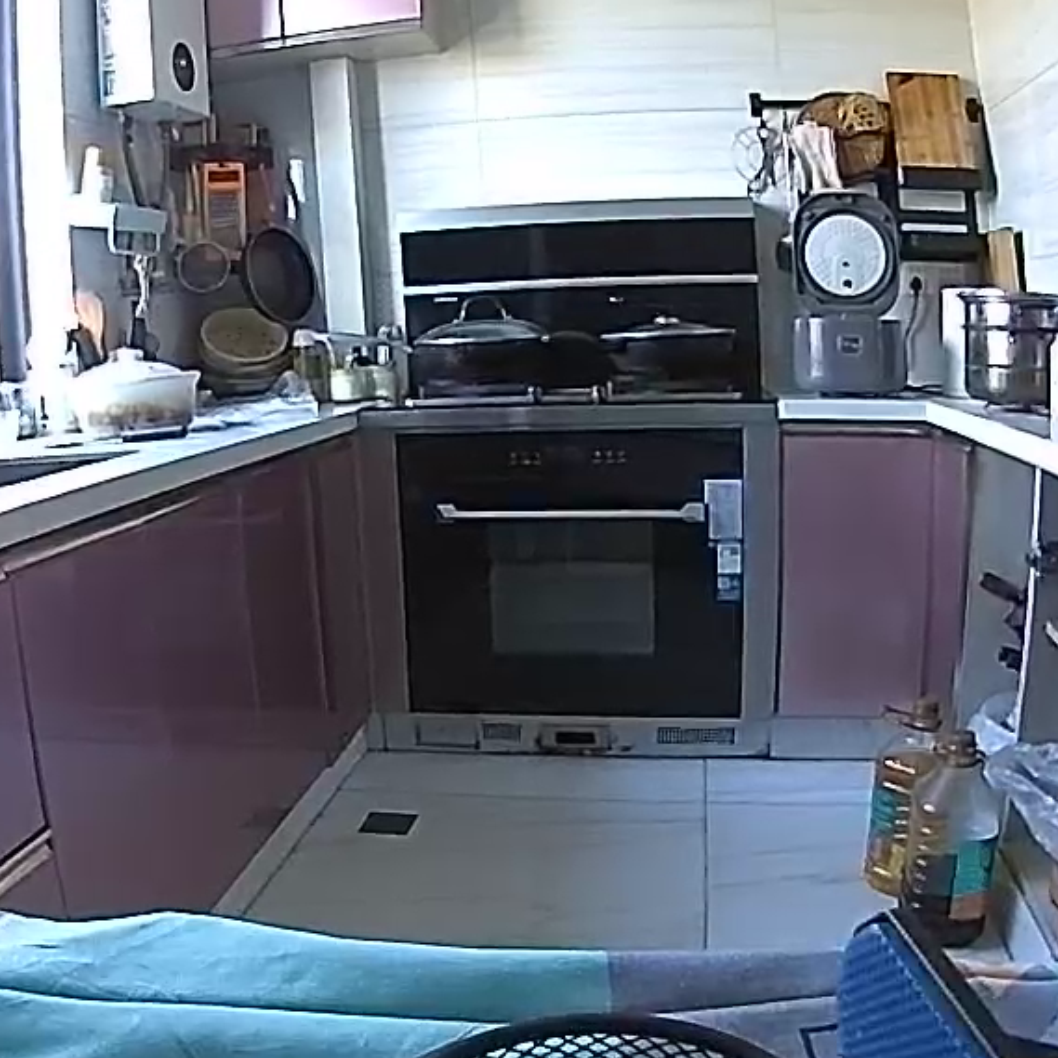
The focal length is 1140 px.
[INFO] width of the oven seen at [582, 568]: 84.0 cm
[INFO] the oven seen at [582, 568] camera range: 248.6 cm
